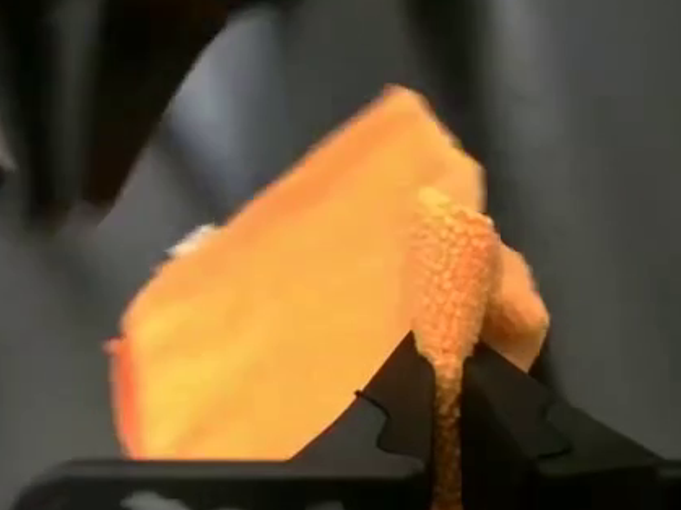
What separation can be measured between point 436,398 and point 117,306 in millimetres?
222

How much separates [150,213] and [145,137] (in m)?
0.15

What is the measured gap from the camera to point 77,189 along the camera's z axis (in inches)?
6.13

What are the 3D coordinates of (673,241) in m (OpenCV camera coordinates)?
(0.107, -0.004, 0.159)

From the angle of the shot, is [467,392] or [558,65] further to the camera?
[558,65]

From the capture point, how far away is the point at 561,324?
159 mm

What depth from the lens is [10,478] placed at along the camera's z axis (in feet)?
0.74

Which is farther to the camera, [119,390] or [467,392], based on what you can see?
[119,390]

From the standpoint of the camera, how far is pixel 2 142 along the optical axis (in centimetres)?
16.3

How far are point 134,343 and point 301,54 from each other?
22.5 centimetres

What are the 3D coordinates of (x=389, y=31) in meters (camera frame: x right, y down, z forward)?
(0.031, -0.140, 0.329)

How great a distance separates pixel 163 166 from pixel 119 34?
0.626 feet

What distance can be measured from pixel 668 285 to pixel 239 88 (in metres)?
0.30

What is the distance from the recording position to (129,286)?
274 millimetres

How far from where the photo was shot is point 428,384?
7.8 centimetres

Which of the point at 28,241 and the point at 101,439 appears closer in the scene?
the point at 101,439

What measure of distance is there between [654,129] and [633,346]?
0.09 m

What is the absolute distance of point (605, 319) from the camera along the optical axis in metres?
0.15

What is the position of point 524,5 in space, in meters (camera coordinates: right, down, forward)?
(0.102, -0.138, 0.282)

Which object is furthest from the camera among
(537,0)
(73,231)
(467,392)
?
(73,231)

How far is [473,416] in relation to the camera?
7.8cm

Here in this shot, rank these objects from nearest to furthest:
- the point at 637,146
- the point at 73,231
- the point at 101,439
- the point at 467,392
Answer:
the point at 467,392 < the point at 637,146 < the point at 101,439 < the point at 73,231

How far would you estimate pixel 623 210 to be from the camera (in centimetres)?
17.5
